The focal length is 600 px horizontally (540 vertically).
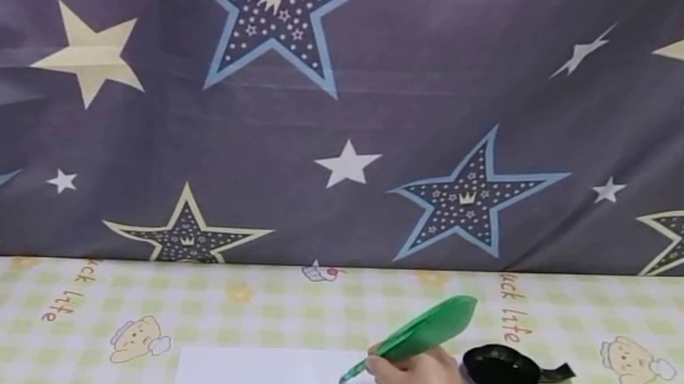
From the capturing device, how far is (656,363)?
2.149ft

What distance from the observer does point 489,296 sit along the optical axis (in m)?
0.730

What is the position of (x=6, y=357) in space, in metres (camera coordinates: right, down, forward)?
(-0.349, 0.188, 0.559)

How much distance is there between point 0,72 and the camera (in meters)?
0.569

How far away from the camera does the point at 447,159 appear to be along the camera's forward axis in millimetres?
672

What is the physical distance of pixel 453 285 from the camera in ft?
2.425

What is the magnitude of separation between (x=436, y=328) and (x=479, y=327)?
0.695 ft

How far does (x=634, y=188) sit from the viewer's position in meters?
0.735

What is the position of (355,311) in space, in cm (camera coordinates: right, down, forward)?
(1.6, 15.0, 68.3)

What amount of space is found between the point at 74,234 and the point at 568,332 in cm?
58.4

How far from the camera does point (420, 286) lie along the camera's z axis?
0.734 m

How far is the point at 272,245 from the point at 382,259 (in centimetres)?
14.2

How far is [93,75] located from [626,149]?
1.849 feet

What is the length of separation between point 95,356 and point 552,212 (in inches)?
21.41

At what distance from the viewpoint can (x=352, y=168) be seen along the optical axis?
0.642 meters

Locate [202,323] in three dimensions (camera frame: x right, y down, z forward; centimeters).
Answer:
(-15.2, 16.1, 63.8)

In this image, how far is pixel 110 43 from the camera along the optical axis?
0.595 metres

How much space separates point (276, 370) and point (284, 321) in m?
0.080
